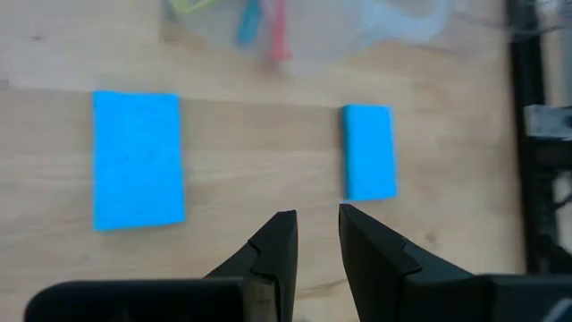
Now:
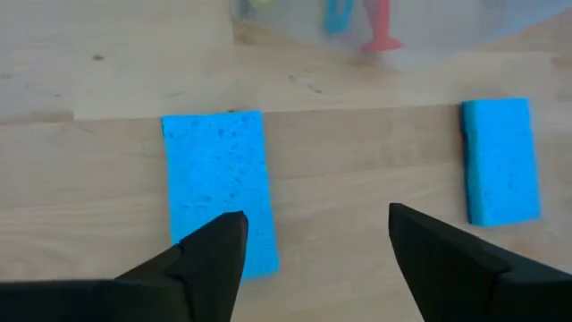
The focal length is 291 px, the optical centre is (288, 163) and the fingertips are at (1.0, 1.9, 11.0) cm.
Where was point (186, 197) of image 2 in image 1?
[110, 158]
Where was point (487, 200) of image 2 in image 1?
[358, 181]
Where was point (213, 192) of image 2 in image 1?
[133, 156]
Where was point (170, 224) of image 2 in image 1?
[93, 178]
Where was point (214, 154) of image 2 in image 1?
[136, 125]
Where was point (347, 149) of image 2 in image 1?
[250, 133]
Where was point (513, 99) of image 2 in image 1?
[379, 108]
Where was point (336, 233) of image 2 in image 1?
[238, 197]
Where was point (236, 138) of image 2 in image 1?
[155, 115]
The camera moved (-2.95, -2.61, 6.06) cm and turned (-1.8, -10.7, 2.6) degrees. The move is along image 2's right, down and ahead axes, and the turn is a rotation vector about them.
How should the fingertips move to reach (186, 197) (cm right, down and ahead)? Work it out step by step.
Match in image 1: (110, 158)
Lens distortion: small
Corrected for the turn = (110, 158) rotated by (1.8, 10.7, -2.6) degrees = (177, 156)
Shift in y = 156 − 197 = -41 px
Pixels from centre = 156 − 163 = -7 px
Depth = (focal length × move down − pixels from centre × move ahead) / shift = (291 × (-2.61) − (-7) × 6.06) / (-41) = (-759.51 − (-42.42)) / (-41) = -717.09 / (-41) = 17.5 cm
Right of the camera = (x − centre x) × depth / focal length = (186 − 288) × 17.5 / 291 = -6.1 cm
Down from the camera = (y − centre y) × depth / focal length = (197 − 163) × 17.5 / 291 = 2.0 cm
From the fingertips = (right, down, depth) − fingertips = (-6.1, 2.0, 17.5) − (1.0, 1.9, 11.0) = (-7.1, 0.1, 6.5) cm
Between the fingers? no
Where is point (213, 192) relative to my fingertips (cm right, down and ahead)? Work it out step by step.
Match in image 1: (133, 156)
Lens distortion: small
Corrected for the turn = (133, 156) rotated by (1.8, 10.7, -2.6) degrees = (197, 153)
Shift in y = 153 − 192 = -39 px
Pixels from centre = 153 − 163 = -10 px
Depth = (focal length × move down − pixels from centre × move ahead) / shift = (291 × (-2.61) − (-10) × 6.06) / (-39) = (-759.51 − (-60.6)) / (-39) = -698.91 / (-39) = 17.9 cm
Right of the camera = (x − centre x) × depth / focal length = (213 − 288) × 17.9 / 291 = -4.6 cm
Down from the camera = (y − centre y) × depth / focal length = (192 − 163) × 17.9 / 291 = 1.8 cm
From the fingertips = (right, down, depth) − fingertips = (-4.6, 1.8, 17.9) − (1.0, 1.9, 11.0) = (-5.6, -0.1, 6.9) cm
Between the fingers? no
